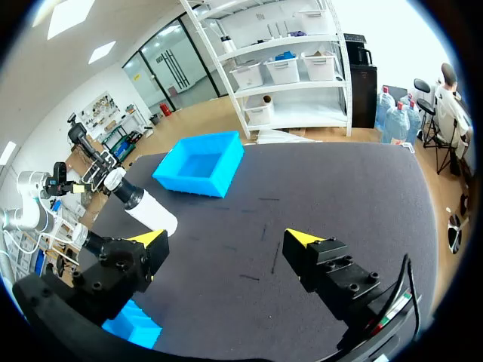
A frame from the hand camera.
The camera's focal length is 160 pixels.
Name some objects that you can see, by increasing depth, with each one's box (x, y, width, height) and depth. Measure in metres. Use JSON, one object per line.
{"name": "blue plastic bin", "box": [152, 131, 92, 67], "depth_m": 0.480}
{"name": "white storage bin", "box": [301, 53, 34, 28], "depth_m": 0.897}
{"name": "white metal shelf", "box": [235, 74, 112, 24], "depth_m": 1.046}
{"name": "white storage bin", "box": [264, 57, 36, 27], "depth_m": 1.047}
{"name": "white storage bin", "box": [229, 62, 34, 27], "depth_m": 1.241}
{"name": "white metal shelf", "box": [248, 103, 99, 28], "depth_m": 1.483}
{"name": "white storage bin", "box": [244, 95, 30, 30], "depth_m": 1.483}

